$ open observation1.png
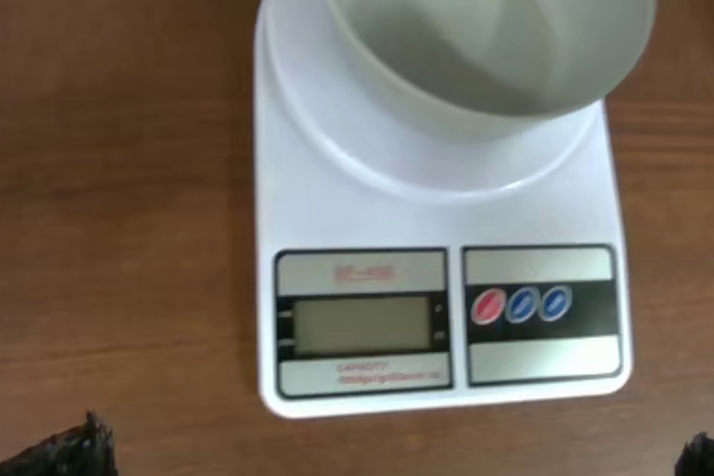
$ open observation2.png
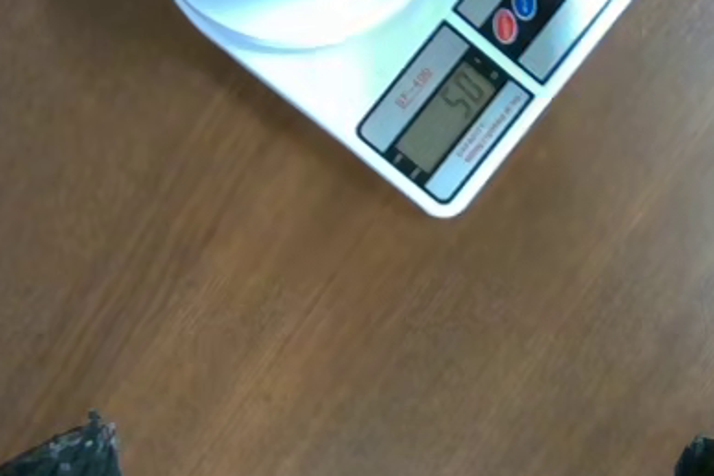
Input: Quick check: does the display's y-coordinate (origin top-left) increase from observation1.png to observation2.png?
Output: no
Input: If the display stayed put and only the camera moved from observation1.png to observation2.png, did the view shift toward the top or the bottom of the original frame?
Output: the bottom
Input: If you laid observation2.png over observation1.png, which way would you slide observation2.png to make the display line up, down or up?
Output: down
